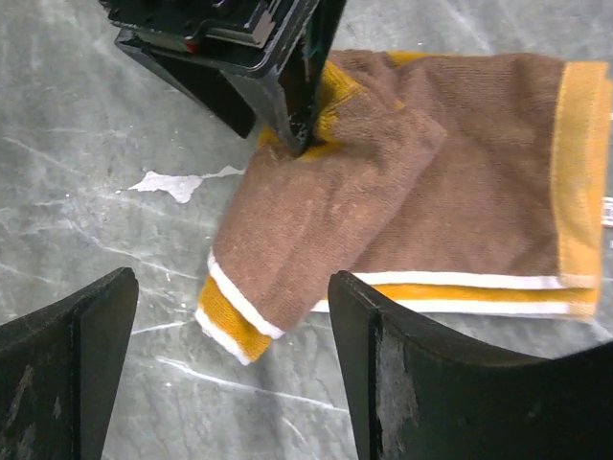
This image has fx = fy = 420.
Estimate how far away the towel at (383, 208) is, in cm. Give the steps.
Real size ~ 17.4 cm
Opposite edges: (229, 206), (600, 212)
Size in pixels = sqrt((600 - 229)**2 + (212 - 206)**2) = 371 px
Depth = focal length * real size / size in pixels = 420 * 17.4 / 371 = 19.7 cm
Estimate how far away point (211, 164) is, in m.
0.234
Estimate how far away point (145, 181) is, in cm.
23.5
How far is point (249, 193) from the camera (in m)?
0.208
